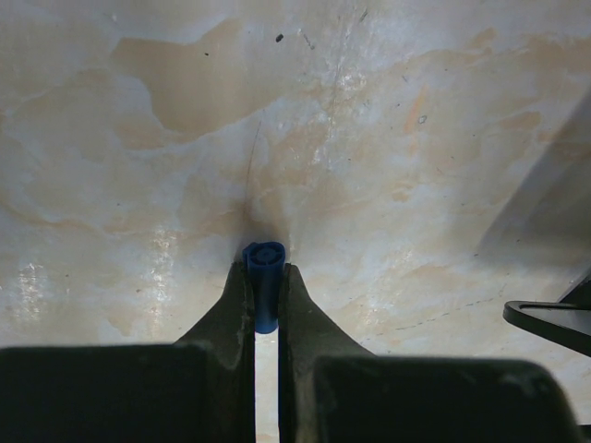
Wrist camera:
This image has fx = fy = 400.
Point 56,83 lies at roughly 95 mm from the camera.
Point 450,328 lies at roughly 210 mm from the camera.
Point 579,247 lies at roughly 188 mm from the camera.
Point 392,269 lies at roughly 170 mm from the camera.
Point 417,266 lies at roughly 172 mm from the camera.
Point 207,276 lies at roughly 150 mm from the camera.
